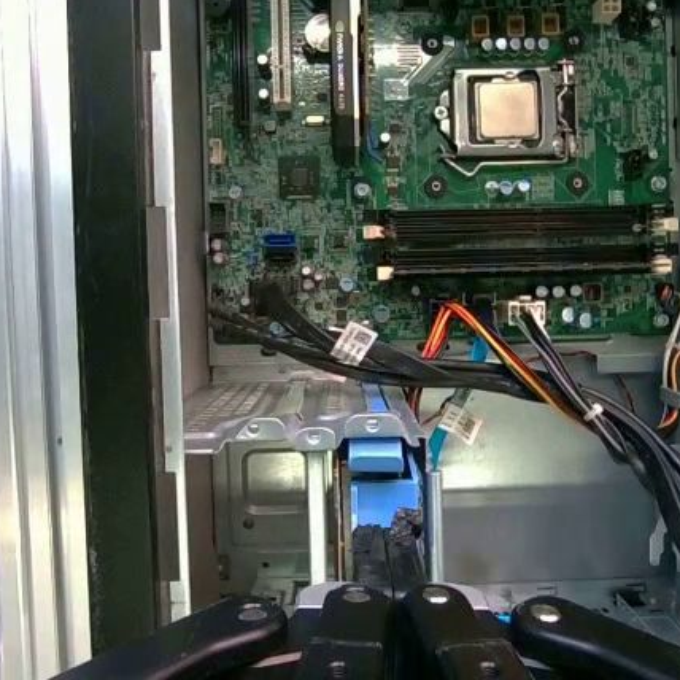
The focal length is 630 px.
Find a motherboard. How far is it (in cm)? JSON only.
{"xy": [436, 91], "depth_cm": 32.9}
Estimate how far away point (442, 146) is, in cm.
32.9
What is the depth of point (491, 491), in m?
0.351
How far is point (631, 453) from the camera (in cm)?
27.5
